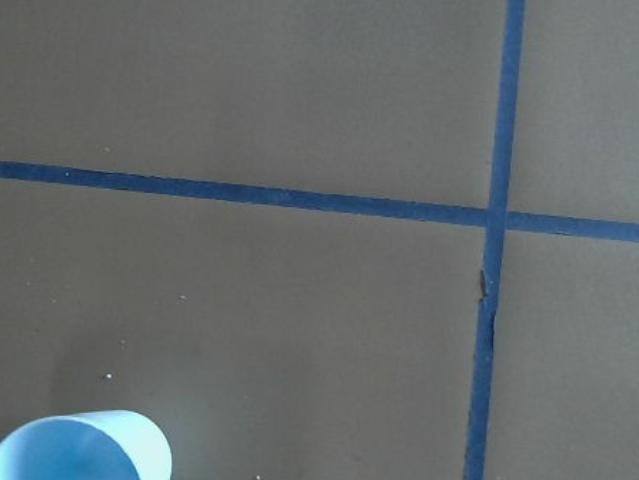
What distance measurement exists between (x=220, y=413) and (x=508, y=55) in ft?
0.843

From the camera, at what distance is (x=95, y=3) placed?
0.386 metres

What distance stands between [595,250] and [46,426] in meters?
0.296

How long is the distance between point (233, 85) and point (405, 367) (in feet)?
0.613

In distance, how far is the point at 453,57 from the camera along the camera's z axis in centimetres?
37.8

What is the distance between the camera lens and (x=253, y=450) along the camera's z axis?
361mm

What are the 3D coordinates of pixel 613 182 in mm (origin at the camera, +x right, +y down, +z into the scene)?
(161, -32, 370)

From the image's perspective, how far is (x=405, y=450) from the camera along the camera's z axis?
0.359 metres

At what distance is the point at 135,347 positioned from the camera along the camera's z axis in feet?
1.205

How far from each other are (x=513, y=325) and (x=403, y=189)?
0.313 feet

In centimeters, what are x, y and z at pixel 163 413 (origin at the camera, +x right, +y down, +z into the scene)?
(-8.7, 9.7, 36.4)

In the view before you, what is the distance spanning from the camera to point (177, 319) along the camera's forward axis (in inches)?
14.50

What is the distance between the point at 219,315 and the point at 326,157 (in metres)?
0.107

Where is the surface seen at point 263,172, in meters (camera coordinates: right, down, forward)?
(-0.032, -0.039, 0.375)

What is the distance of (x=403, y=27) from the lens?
380mm

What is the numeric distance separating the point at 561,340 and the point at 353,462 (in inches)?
5.12

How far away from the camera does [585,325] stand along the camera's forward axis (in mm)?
363

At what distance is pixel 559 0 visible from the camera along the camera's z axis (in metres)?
0.380
